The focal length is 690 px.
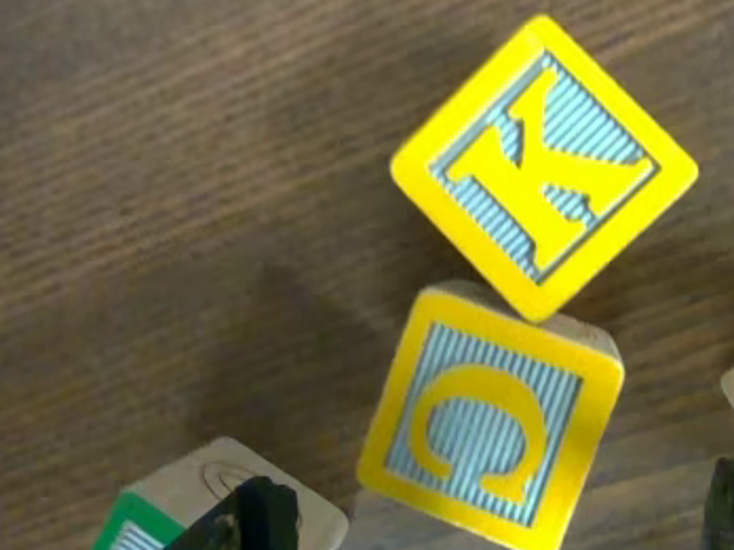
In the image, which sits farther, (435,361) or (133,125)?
(133,125)

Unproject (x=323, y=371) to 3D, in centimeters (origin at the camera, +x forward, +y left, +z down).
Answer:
(13.3, 0.8, 1.8)

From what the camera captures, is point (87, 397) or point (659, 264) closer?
point (659, 264)

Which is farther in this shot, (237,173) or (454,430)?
(237,173)

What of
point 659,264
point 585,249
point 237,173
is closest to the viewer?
point 585,249

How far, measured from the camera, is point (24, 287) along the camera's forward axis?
15.3cm

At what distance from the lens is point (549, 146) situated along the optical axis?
0.089 metres

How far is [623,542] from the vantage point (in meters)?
0.116

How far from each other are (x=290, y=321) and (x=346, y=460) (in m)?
0.029

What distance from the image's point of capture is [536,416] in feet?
0.297

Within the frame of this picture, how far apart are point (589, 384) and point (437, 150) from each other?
3.8 cm

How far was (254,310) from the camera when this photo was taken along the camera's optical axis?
0.450 feet

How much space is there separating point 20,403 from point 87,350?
2.0cm

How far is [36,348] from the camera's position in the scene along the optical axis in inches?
6.01

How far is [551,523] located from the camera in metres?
0.091

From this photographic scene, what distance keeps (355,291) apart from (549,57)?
59 mm

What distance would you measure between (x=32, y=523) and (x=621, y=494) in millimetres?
120

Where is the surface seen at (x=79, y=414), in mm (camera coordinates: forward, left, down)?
(150, 58, 28)

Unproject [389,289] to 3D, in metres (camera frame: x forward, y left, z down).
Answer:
(0.129, -0.005, 0.003)

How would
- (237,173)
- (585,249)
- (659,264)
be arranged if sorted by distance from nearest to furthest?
1. (585,249)
2. (659,264)
3. (237,173)

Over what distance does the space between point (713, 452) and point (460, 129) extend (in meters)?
0.072

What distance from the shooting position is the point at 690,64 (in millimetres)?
110

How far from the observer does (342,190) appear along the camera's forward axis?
131 mm
